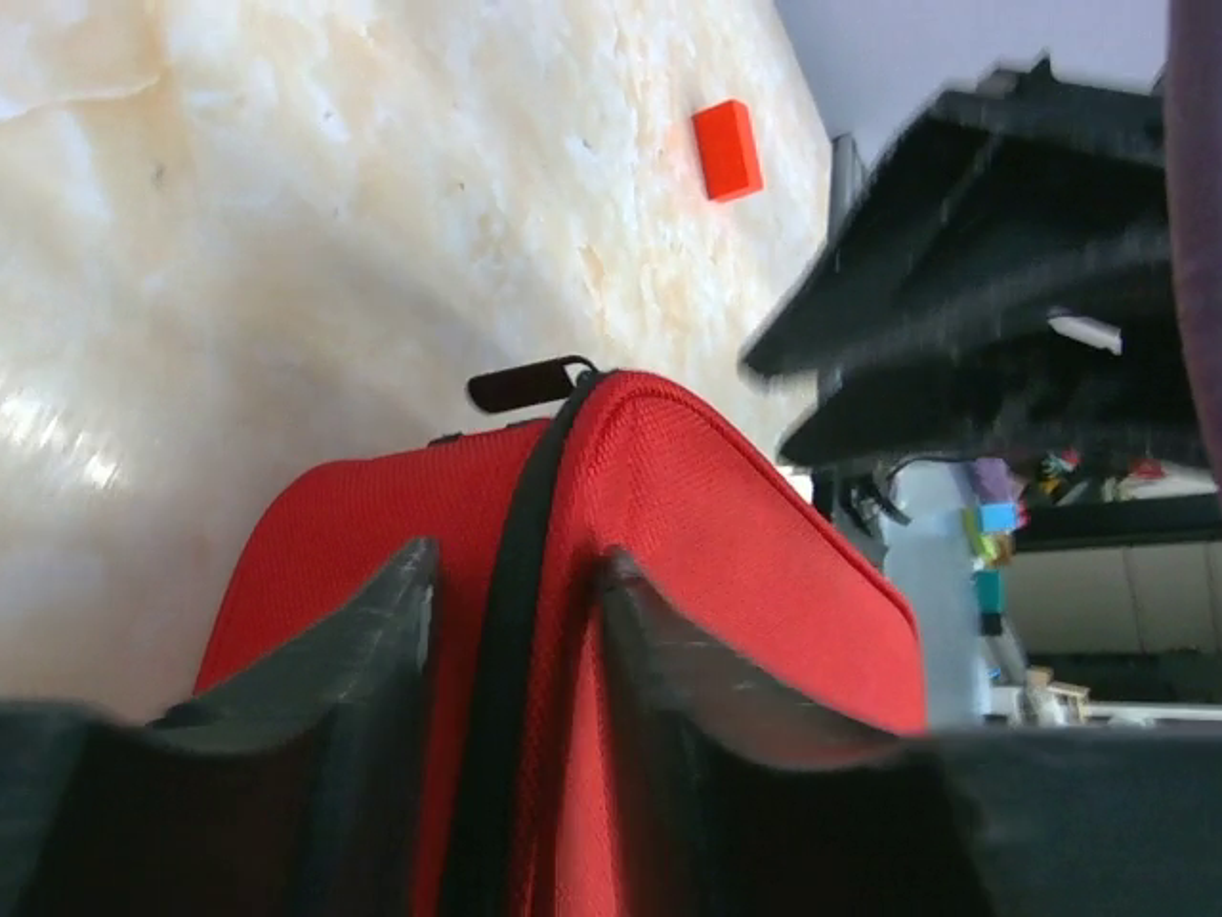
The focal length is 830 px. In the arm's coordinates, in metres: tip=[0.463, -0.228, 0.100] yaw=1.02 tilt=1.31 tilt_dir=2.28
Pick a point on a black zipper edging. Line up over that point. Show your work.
Black zipper edging: pixel (482, 812)
Spot straight below the gripper: (510, 565)
Gap right in the picture ~ -0.017 m
Gap up in the picture ~ -0.039 m
Picture right, in the arm's axes = (cos(yaw), sin(yaw)) = (cos(1.02), sin(1.02)) = (0.523, 0.852)
Picture up, in the arm's axes = (-sin(yaw), cos(yaw)) = (-0.852, 0.523)
Move = gap right * picture right + gap up * picture up = -0.017 * (0.523, 0.852) + (-0.039) * (-0.852, 0.523) = (0.024, -0.035) m
Goal = tip + move = (0.463, -0.228) + (0.024, -0.035) = (0.487, -0.263) m
Length of the move = sqrt(0.024**2 + (-0.035)**2) = 0.042 m
Lined up before moving (within 0.02 m)? 0.042 >= 0.02, so no
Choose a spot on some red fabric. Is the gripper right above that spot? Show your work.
Red fabric: pixel (673, 491)
Spot straight below the gripper: (510, 565)
Gap right in the picture ~ 0.035 m
Gap up in the picture ~ 0.018 m
Picture right, in the arm's axes = (cos(yaw), sin(yaw)) = (cos(1.02), sin(1.02)) = (0.523, 0.852)
Picture up, in the arm's axes = (-sin(yaw), cos(yaw)) = (-0.852, 0.523)
Move = gap right * picture right + gap up * picture up = 0.035 * (0.523, 0.852) + 0.018 * (-0.852, 0.523) = (0.003, 0.039) m
Goal = tip + move = (0.463, -0.228) + (0.003, 0.039) = (0.466, -0.189) m
Length of the move = sqrt(0.003**2 + 0.039**2) = 0.039 m
Lined up (within 0.02 m)? 0.039 >= 0.02, so no
